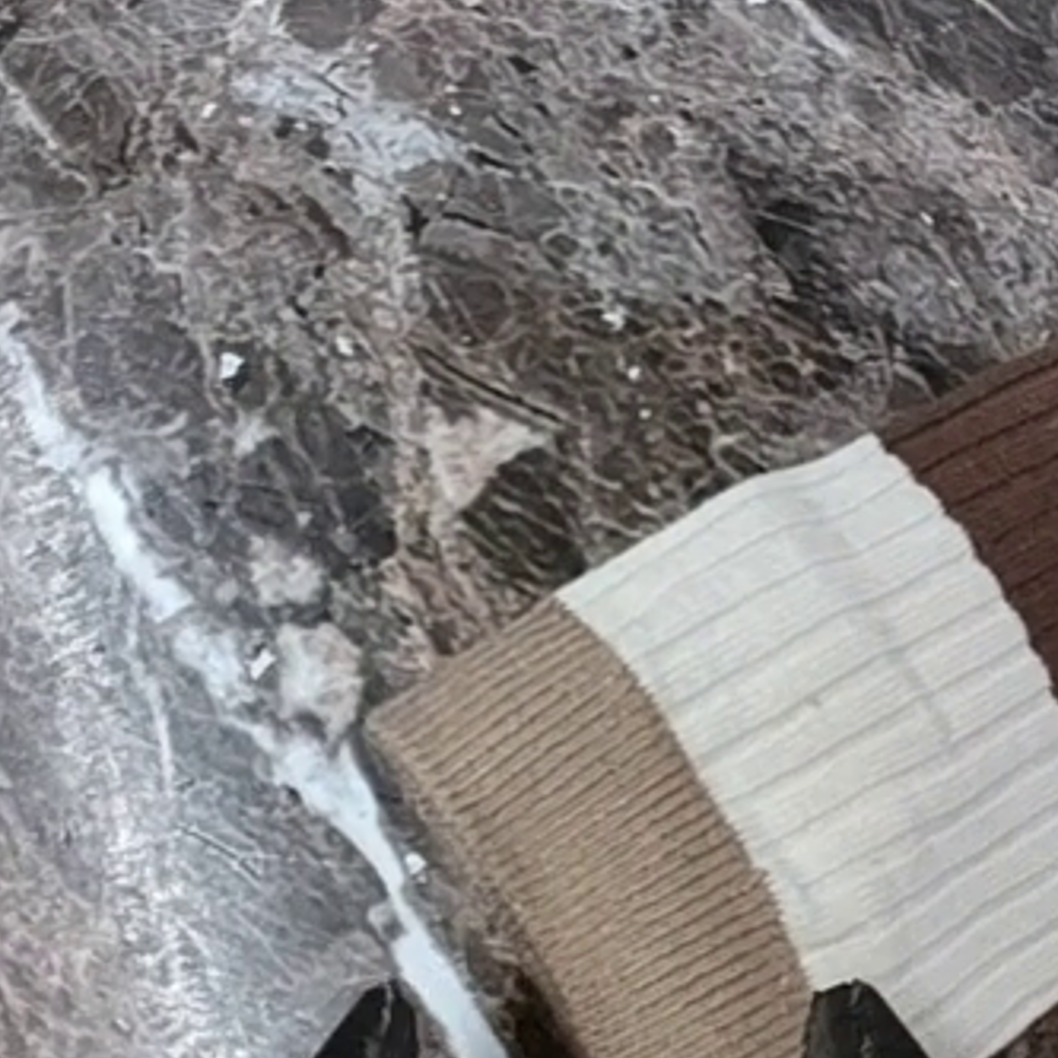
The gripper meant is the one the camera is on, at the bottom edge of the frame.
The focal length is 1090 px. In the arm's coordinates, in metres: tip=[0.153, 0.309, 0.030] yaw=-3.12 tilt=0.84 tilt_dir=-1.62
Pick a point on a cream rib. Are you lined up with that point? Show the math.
Cream rib: pixel (846, 678)
Where the gripper would land, going straight down: (610, 1032)
Gap right in the image ≈ 0.028 m
Gap up in the image ≈ 0.039 m
Image right, in the arm's axes = (cos(yaw), sin(yaw)) = (cos(-3.12), sin(-3.12)) = (-1.000, -0.022)
Image up, in the arm's axes = (-sin(yaw), cos(yaw)) = (0.022, -1.000)
Move = gap right × image right + gap up × image up = 0.028 × (-1.000, -0.022) + 0.039 × (0.022, -1.000) = (-0.027, -0.040) m
Goal = tip + move = (0.153, 0.309) + (-0.027, -0.040) = (0.126, 0.269) m
Distance to move = √((-0.027)² + (-0.040)²) = 0.048 m
Lined up (within 0.02 m)? 0.048 ≥ 0.02, so no
